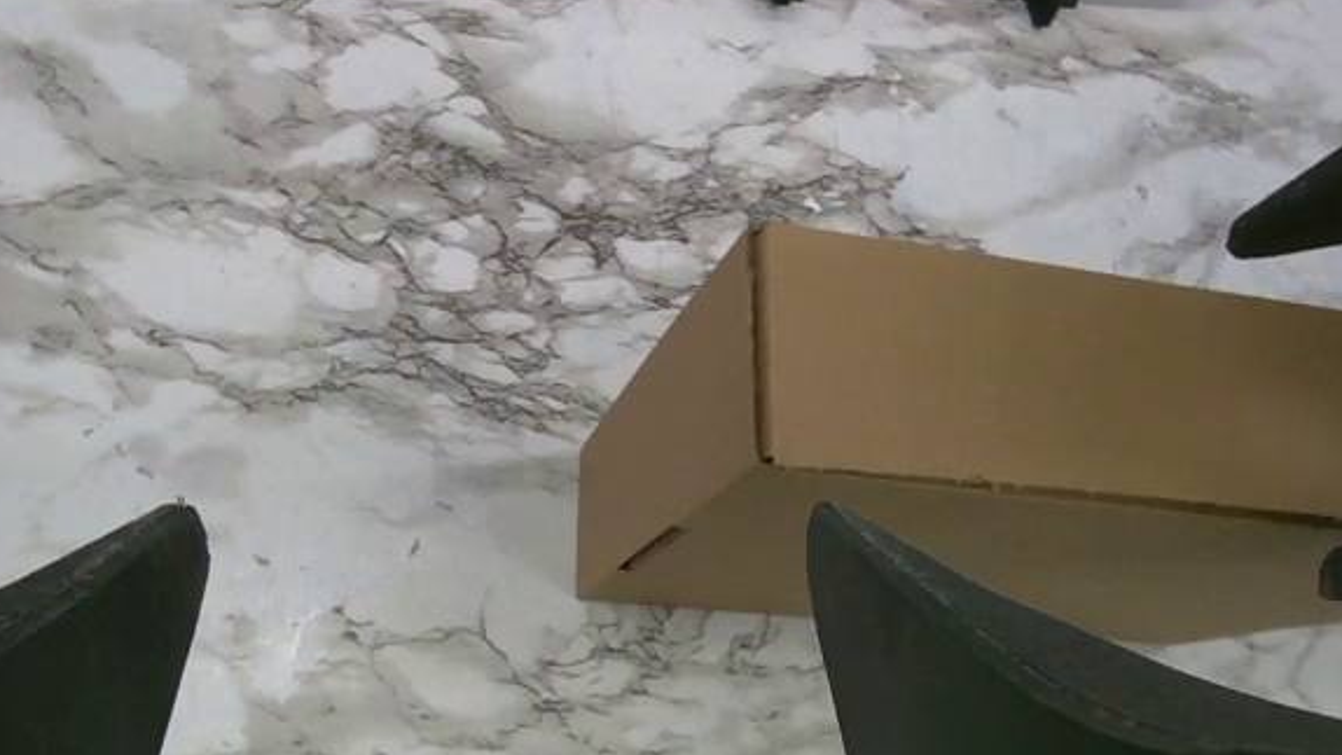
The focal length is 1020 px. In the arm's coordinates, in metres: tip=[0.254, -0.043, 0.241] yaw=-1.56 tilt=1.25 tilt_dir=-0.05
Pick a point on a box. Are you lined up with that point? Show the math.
Box: at (1074, 389)
Spot straight below the gripper: (402, 684)
Offset right in the picture ≈ 0.144 m
Offset up in the picture ≈ 0.051 m
Picture right, in the arm's axes = (cos(yaw), sin(yaw)) = (cos(-1.56), sin(-1.56)) = (0.011, -1.000)
Picture up, in the arm's axes = (-sin(yaw), cos(yaw)) = (1.000, 0.011)
Move = offset right × picture right + offset up × picture up = 0.144 × (0.011, -1.000) + 0.051 × (1.000, 0.011) = (0.053, -0.143) m
Goal = tip + move = (0.254, -0.043) + (0.053, -0.143) = (0.307, -0.186) m
Distance to move = √(0.053² + (-0.143)²) = 0.153 m
Lined up (within 0.02 m)? 0.153 ≥ 0.02, so no
